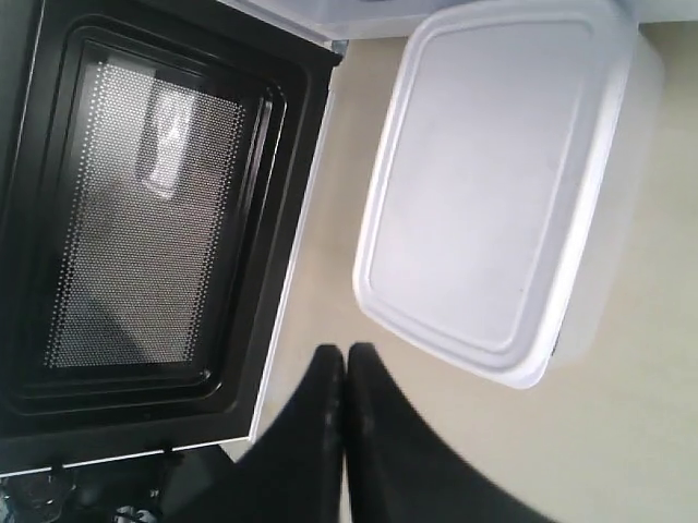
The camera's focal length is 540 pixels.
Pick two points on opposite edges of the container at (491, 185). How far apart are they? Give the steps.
Physical span: about 14.4 cm
Opposite edges: (378, 148), (630, 209)
Span in the image = sqrt((630 - 378)^2 + (209 - 148)^2) = 259 px
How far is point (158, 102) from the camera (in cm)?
39.5
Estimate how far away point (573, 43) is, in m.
0.247
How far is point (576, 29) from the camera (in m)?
0.247
